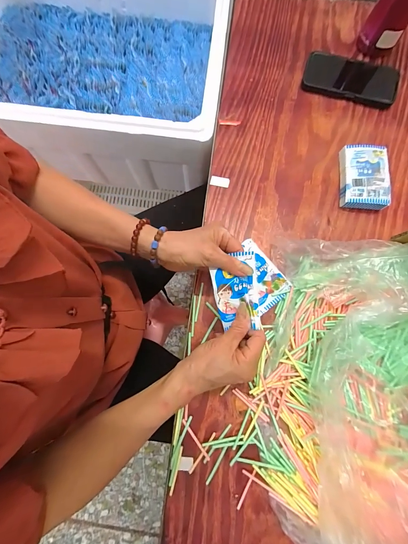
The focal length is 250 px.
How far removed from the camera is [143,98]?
603mm

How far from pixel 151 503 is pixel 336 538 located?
846 millimetres

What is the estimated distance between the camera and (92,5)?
0.634m

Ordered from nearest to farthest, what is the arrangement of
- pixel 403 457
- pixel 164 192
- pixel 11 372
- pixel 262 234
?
pixel 11 372 < pixel 403 457 < pixel 262 234 < pixel 164 192

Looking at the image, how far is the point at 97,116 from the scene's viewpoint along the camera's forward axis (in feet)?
1.508

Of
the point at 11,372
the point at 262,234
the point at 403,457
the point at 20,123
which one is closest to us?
the point at 11,372

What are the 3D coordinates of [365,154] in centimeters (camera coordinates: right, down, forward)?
(26.7, -19.5, 41.9)

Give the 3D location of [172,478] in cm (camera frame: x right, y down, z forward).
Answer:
(-4.4, 28.7, 35.5)

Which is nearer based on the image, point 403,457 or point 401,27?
point 403,457

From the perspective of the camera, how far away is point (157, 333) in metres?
0.586

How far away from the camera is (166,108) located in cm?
59.8

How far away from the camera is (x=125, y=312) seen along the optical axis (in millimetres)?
417

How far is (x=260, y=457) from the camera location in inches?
13.66

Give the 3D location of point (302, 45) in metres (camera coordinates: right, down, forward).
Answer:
(0.189, -0.435, 0.489)

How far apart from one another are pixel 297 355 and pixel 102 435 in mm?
273

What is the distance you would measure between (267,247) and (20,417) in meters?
0.364

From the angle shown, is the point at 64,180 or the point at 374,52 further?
the point at 374,52

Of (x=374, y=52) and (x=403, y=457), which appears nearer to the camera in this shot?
(x=403, y=457)

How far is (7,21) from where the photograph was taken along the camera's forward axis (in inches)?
24.09

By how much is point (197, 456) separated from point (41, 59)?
34.86 inches

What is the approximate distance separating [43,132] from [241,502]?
694mm

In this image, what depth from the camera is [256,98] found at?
0.478m

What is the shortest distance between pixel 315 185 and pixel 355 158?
7.3cm
